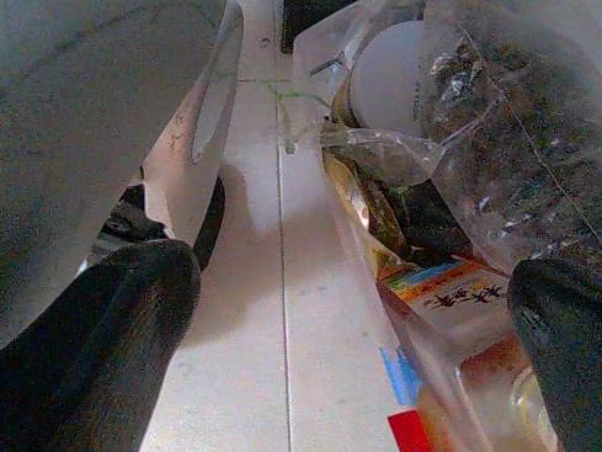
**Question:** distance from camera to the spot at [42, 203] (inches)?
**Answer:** ~3.3 inches

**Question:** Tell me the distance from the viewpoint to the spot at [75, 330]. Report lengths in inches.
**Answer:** ~2.6 inches

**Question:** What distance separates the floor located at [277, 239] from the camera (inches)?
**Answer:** ~23.3 inches

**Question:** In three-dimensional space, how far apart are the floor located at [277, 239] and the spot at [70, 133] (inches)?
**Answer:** ~20.0 inches

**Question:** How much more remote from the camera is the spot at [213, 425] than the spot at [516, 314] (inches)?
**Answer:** ~17.9 inches

